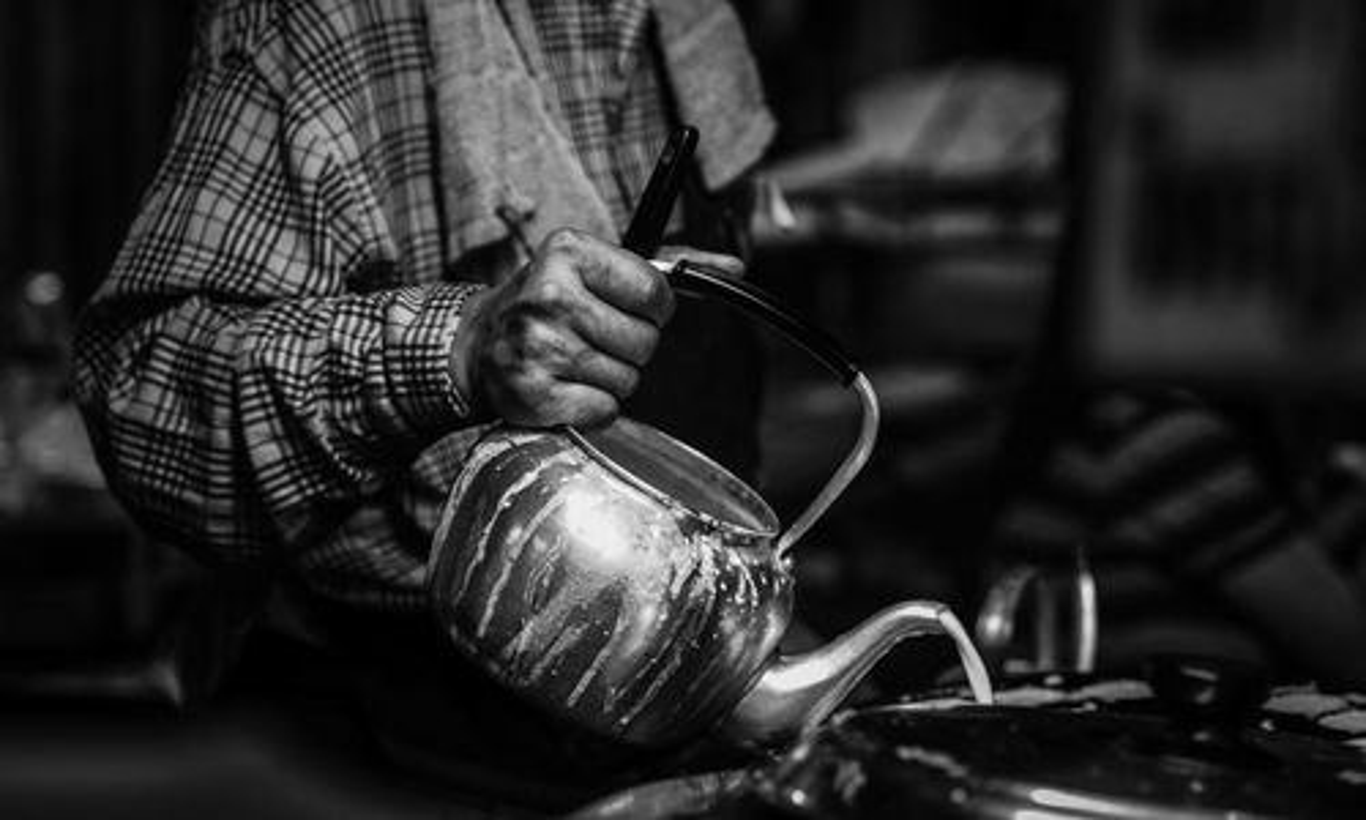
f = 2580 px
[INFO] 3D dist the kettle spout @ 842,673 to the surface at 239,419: 40 cm.
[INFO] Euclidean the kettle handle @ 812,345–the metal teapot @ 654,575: 16 cm.
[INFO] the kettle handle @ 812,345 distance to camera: 135 cm.
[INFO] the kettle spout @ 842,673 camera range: 136 cm.
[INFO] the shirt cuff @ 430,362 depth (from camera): 142 cm.
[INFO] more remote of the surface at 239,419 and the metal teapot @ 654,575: The surface at 239,419.
